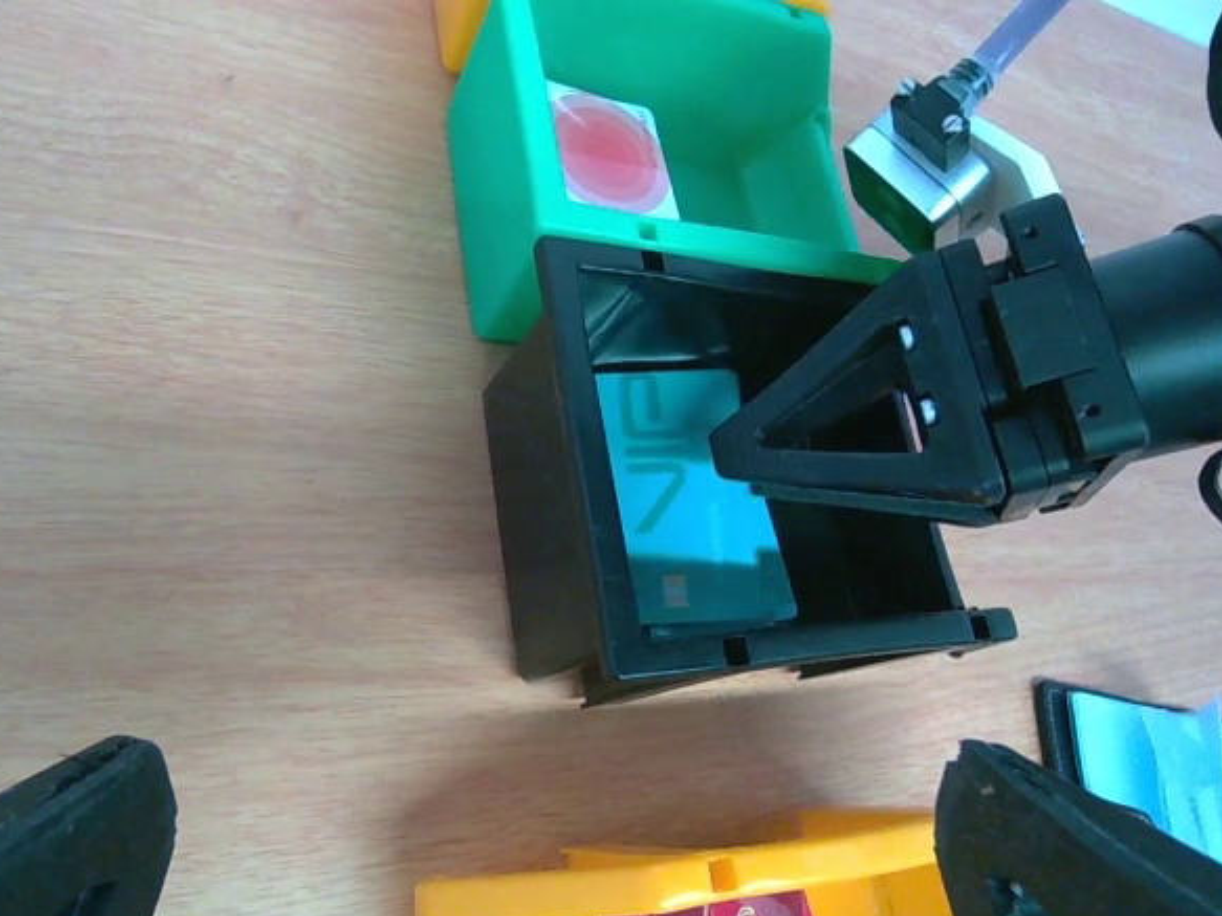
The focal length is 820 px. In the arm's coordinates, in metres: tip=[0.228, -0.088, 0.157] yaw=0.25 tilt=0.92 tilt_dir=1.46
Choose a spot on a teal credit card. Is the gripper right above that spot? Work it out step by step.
Teal credit card: at (703, 543)
Where the gripper would land: (319, 807)
Error right in the image ≈ 0.115 m
Error up in the image ≈ 0.086 m
Image right, in the arm's axes = (cos(yaw), sin(yaw)) = (cos(0.25), sin(0.25)) = (0.969, 0.247)
Image up, in the arm's axes = (-sin(yaw), cos(yaw)) = (-0.247, 0.969)
Move = error right · image right + error up · image up = 0.115 · (0.969, 0.247) + 0.086 · (-0.247, 0.969) = (0.090, 0.112) m
New position = tip + move = (0.228, -0.088) + (0.090, 0.112) = (0.318, 0.024) m
Length of the move = √(0.090² + 0.112²) = 0.144 m
Lined up (within 0.02 m)? 0.144 ≥ 0.02, so no
